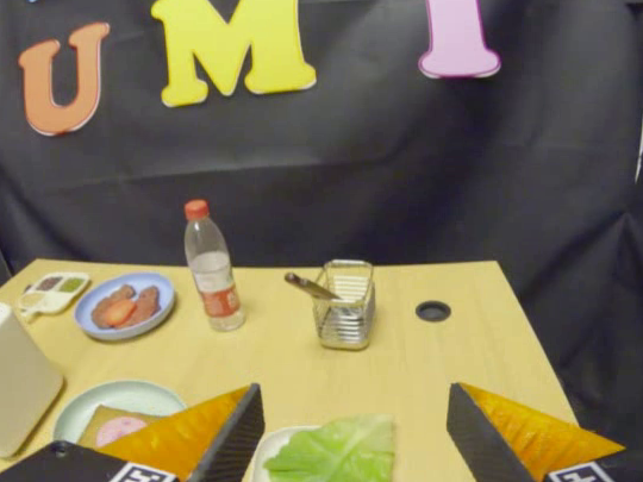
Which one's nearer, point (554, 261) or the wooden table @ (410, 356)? Looks like the wooden table @ (410, 356).
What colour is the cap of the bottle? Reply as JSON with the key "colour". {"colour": "red"}
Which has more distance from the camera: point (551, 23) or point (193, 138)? The farther one is point (193, 138).
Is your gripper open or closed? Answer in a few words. It is open
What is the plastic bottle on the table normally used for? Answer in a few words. Holding a drink
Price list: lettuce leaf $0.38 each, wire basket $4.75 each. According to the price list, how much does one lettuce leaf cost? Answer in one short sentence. One lettuce leaf costs $0.38.
